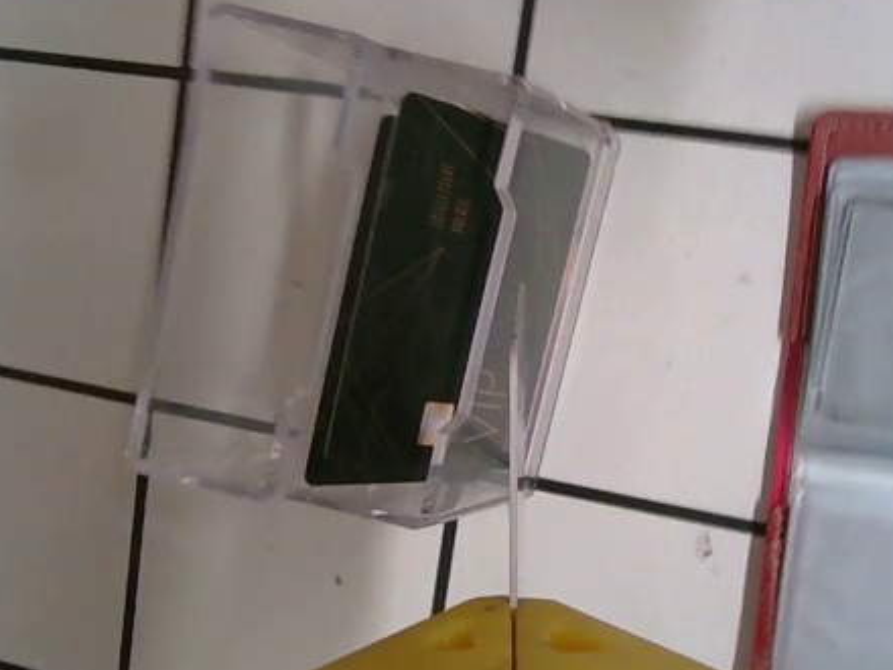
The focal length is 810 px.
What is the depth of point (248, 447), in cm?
24.1
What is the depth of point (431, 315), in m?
0.191
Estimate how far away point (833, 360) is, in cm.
19.7
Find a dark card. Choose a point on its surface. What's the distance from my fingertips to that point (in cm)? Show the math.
Where the fingertips would meet: pixel (509, 642), depth ≈ 9.4 cm
Dark card: pixel (400, 305), depth ≈ 18.6 cm
Ahead = object depth − fingertip depth = 18.6 − 9.4 = 9.2 cm
Right of the fingertips ≈ -2.4 cm
Down from the fingertips ≈ -4.4 cm
Distance = √(ahead² + right² + down²) = √(9.2² + (-2.4)² + (-4.4)²) = 10.5 cm
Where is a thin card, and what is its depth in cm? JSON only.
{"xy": [516, 488], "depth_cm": 21.9}
